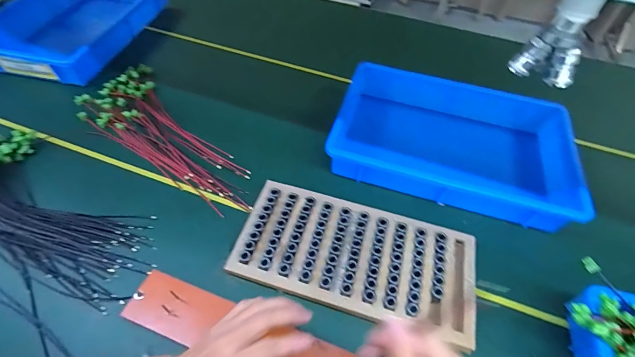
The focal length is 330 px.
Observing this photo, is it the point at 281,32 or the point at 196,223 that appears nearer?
the point at 196,223

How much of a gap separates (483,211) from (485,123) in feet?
0.788

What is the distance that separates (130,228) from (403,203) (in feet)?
1.531

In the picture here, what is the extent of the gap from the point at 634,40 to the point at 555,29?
2.484 metres

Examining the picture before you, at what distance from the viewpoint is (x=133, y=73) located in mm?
711

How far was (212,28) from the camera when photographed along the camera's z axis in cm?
99.6

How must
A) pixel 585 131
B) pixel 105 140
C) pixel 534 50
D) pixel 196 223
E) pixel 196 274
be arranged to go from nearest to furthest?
pixel 534 50 < pixel 196 274 < pixel 196 223 < pixel 105 140 < pixel 585 131

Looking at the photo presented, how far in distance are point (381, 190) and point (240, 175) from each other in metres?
0.265

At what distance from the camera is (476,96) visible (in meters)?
0.689

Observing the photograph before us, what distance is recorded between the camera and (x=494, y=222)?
1.889 ft

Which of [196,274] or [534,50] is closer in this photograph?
[534,50]

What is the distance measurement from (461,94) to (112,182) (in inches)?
27.67

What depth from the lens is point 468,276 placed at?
49.0 cm

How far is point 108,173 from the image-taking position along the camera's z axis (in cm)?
58.6

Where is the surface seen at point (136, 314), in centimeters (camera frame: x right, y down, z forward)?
(-24.7, 18.5, 44.4)

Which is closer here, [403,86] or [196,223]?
[196,223]

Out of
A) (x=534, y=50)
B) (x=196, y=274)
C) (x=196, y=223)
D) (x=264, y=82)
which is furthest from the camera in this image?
(x=264, y=82)

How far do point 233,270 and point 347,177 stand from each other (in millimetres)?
265

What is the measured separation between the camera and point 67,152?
59.7 cm

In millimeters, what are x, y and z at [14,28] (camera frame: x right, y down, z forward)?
(-677, -336, 727)

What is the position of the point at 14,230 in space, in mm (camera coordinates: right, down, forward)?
(-457, 79, 491)

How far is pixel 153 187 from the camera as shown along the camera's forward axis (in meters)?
0.575

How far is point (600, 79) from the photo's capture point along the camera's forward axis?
894mm
